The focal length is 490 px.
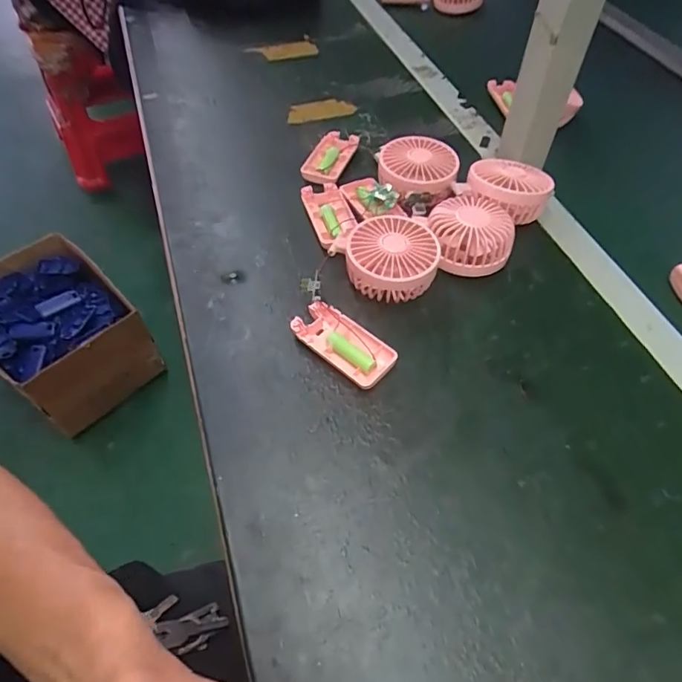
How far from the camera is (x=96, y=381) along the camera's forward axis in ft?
3.683

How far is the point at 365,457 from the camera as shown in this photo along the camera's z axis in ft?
1.270

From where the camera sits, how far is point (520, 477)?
0.379 metres

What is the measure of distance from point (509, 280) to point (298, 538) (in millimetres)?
324

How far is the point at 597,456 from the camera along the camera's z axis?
0.389m

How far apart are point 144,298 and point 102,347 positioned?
0.633 metres

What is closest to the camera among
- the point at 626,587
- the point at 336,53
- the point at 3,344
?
the point at 626,587

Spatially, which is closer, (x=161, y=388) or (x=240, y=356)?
(x=240, y=356)

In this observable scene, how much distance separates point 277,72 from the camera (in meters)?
0.784

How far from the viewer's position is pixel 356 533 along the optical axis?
354mm

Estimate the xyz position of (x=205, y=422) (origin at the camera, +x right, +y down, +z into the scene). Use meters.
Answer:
(-0.110, 0.066, 0.400)

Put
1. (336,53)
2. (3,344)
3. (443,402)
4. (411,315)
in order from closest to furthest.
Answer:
1. (443,402)
2. (411,315)
3. (336,53)
4. (3,344)

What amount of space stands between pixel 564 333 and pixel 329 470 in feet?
0.836

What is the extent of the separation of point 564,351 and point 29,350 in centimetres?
104.0

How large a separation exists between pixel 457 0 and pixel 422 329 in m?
0.790

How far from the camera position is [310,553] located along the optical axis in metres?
0.346

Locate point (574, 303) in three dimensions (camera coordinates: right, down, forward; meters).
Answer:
(0.228, -0.037, 0.484)

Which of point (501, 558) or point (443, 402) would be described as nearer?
point (501, 558)

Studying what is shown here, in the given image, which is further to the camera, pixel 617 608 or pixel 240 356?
pixel 240 356

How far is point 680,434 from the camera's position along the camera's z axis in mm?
403

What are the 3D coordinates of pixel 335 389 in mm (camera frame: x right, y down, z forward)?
(-5, 41, 421)

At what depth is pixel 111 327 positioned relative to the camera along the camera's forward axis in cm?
105.8

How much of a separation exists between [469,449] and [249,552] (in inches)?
7.17
